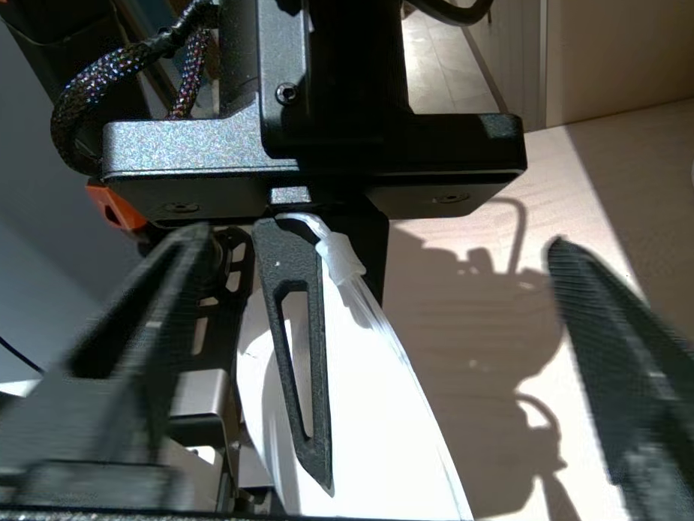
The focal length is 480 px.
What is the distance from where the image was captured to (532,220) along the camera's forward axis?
380 mm

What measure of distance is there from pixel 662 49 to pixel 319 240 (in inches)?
15.58

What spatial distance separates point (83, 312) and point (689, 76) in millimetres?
1156

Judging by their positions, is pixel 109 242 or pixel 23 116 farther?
pixel 109 242

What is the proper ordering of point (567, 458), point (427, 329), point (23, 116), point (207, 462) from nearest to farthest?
point (567, 458)
point (427, 329)
point (207, 462)
point (23, 116)

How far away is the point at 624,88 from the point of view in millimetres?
410

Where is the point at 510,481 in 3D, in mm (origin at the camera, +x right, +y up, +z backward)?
(89, -120, -264)

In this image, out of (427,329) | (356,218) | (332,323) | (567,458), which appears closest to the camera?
(332,323)

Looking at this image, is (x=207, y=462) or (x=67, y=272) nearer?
(x=207, y=462)

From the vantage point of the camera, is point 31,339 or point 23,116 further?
point 31,339

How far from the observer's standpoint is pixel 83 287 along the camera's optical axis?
1.072 metres

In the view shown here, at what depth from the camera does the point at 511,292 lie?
1.129ft

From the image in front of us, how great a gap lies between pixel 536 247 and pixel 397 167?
0.258 metres

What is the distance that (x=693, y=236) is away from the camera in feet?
1.092

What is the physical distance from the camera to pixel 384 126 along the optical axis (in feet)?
0.445

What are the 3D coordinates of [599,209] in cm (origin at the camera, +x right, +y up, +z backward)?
(19.0, 3.9, -36.9)

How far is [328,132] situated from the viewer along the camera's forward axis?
130 millimetres

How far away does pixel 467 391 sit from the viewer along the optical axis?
0.306 m

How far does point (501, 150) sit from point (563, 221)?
26.1 centimetres

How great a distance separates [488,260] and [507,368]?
0.089 m

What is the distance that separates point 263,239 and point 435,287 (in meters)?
0.245

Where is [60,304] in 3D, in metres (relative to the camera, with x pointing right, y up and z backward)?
(-0.632, -0.096, -1.060)

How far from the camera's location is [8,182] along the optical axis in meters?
0.893
